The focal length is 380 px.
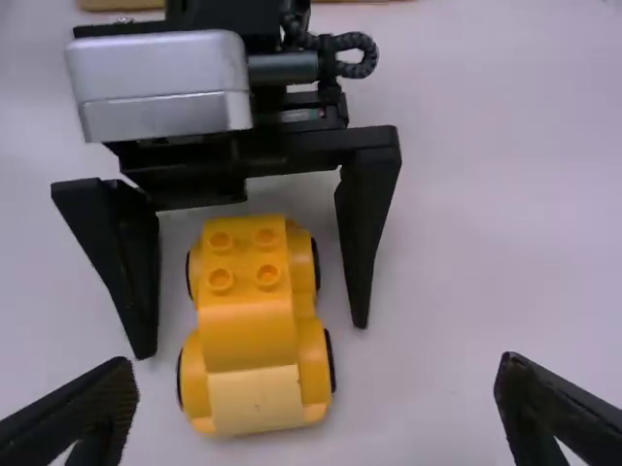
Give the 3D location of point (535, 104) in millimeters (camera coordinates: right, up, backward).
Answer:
(171, 103, -290)

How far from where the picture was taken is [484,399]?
165 mm

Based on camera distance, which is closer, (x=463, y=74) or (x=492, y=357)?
(x=492, y=357)

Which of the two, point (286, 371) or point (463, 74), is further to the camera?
point (463, 74)

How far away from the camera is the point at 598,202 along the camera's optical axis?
23.2 cm

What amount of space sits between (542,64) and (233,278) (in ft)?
1.10

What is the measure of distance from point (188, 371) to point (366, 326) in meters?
0.09

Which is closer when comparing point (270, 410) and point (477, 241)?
point (270, 410)

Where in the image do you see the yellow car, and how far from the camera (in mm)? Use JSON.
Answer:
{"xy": [248, 331], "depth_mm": 130}

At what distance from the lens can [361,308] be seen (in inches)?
6.75

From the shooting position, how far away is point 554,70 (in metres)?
0.32

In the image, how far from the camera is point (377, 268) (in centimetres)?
20.4

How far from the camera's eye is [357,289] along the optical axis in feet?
0.56

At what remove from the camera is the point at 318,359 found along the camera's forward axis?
0.14 meters

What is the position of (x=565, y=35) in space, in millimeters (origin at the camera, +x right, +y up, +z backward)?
(237, 189, -353)

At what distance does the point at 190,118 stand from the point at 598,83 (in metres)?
0.35

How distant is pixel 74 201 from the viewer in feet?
0.48

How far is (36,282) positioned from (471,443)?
224 mm
